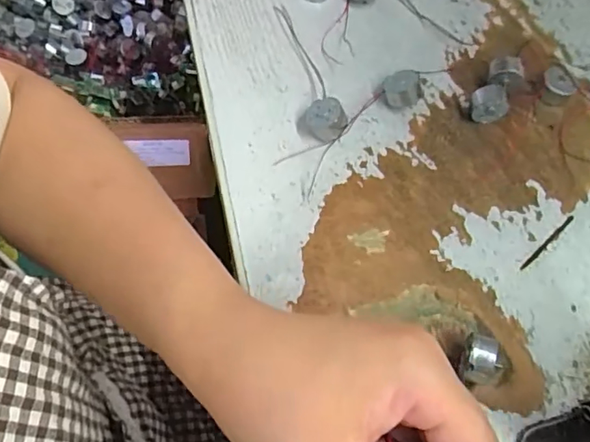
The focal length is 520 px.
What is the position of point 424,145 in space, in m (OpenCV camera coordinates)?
(0.084, -0.049, 0.335)

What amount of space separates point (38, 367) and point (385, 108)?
24.8 centimetres

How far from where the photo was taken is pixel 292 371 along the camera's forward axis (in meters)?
0.170

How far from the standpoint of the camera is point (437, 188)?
31.7 centimetres

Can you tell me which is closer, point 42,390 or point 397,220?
point 42,390

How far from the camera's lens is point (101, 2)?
639mm

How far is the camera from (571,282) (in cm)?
30.0

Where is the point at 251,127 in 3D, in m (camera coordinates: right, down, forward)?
(-0.027, -0.059, 0.325)

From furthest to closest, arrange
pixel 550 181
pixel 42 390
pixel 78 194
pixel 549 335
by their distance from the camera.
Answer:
1. pixel 550 181
2. pixel 549 335
3. pixel 78 194
4. pixel 42 390

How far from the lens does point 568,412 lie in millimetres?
267

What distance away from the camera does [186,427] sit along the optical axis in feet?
1.397

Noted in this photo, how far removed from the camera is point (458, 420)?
17.2cm

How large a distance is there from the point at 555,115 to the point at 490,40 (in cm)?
7.5

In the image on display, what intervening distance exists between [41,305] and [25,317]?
0.016m

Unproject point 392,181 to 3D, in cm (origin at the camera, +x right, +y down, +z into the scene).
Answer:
(6.0, -2.5, 31.9)

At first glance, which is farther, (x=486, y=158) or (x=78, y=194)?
(x=486, y=158)

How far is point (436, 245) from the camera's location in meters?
0.304

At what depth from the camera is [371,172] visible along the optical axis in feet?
1.058

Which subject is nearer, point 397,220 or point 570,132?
point 397,220

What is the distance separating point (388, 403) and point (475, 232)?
0.167 m

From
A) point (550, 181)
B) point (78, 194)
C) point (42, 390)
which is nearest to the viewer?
point (42, 390)

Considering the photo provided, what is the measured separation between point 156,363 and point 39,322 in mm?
233

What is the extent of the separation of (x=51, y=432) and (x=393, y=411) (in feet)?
0.458
